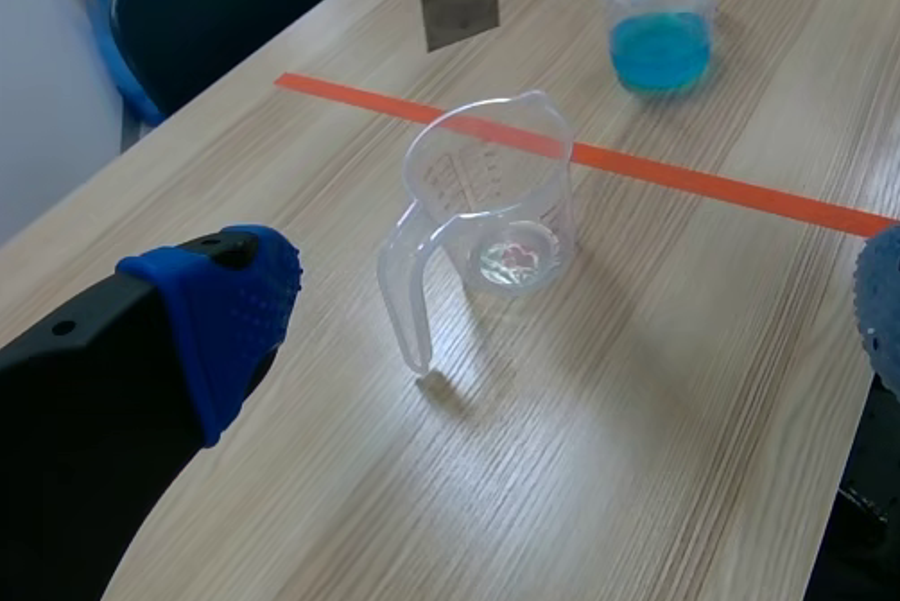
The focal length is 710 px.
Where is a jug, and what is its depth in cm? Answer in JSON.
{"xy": [486, 167], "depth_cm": 43.3}
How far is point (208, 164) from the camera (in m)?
0.57
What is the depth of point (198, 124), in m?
0.62
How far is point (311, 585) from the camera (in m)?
0.32
